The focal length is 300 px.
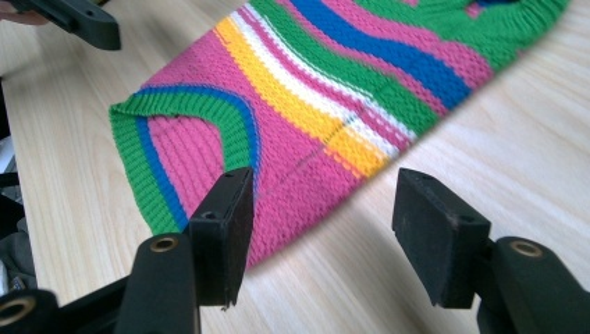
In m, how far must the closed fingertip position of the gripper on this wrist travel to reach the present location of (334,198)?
0.027

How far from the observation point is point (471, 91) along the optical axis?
0.141 m

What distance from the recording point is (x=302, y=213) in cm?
13.8

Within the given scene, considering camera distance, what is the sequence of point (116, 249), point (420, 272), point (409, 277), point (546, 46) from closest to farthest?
point (420, 272) < point (409, 277) < point (546, 46) < point (116, 249)

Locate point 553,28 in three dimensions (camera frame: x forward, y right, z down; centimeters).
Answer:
(14.4, 12.4, -6.6)

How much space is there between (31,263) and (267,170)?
12.82 inches

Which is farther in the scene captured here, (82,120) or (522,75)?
(82,120)

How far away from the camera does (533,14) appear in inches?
5.58

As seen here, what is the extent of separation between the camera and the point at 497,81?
5.61 inches

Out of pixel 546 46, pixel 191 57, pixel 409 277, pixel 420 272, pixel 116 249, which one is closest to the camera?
pixel 420 272

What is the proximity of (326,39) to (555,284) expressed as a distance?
0.530 ft

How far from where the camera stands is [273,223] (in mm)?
138

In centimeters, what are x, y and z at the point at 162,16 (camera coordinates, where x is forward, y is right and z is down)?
(26.4, -11.6, -13.3)

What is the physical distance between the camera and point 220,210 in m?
0.073

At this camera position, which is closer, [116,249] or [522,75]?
[522,75]

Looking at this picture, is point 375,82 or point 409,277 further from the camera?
point 375,82

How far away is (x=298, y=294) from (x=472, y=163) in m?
0.095

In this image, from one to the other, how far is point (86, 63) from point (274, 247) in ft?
0.851

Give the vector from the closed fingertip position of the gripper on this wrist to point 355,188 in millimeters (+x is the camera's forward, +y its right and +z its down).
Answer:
(27, 19, 3)

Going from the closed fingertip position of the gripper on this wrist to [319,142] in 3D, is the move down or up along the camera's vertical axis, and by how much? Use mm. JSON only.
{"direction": "up", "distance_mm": 18}

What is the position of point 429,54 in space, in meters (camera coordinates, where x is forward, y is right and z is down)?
(0.149, 0.067, -0.055)

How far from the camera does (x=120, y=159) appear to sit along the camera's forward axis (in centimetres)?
20.4

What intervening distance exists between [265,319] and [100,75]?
243mm

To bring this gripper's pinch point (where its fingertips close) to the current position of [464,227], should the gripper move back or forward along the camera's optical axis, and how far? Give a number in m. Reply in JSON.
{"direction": "back", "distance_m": 0.045}

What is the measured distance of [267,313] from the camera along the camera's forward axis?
0.433ft

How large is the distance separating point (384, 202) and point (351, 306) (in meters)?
0.046

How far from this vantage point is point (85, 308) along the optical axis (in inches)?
2.32
